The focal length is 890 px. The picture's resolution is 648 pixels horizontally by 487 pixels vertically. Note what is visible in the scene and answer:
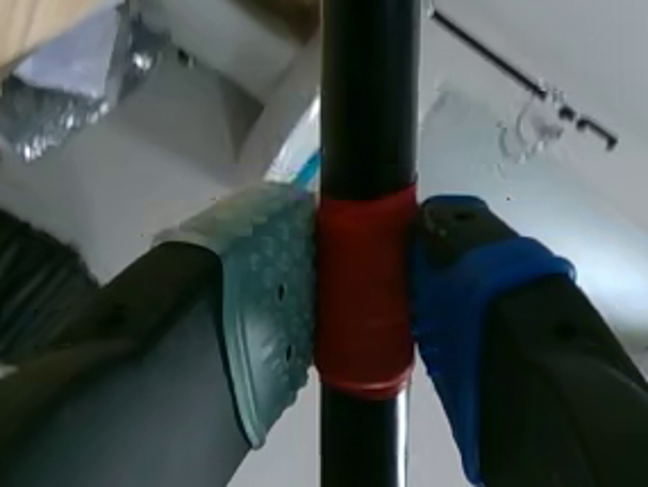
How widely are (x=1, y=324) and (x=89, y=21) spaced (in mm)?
691

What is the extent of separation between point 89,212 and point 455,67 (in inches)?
42.51

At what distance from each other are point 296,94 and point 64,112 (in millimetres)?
518

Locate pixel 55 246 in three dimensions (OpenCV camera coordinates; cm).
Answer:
(-60.6, 0.5, 213.9)

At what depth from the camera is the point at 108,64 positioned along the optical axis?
6.687ft

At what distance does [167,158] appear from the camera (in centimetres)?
244.1

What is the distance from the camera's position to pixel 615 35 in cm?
213.6

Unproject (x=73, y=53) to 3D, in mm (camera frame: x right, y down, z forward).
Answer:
(-529, -408, 1968)

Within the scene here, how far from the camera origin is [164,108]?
8.037 feet

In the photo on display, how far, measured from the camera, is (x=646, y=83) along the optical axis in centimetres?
222.6

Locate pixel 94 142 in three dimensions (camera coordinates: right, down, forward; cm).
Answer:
(-59.7, -27.0, 243.5)

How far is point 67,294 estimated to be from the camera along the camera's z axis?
2.13 meters

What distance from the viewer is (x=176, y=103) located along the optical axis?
8.040 feet

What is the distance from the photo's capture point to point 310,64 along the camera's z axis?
213.5 cm

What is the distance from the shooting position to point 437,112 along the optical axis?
99.36 inches

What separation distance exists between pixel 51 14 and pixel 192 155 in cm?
198.3
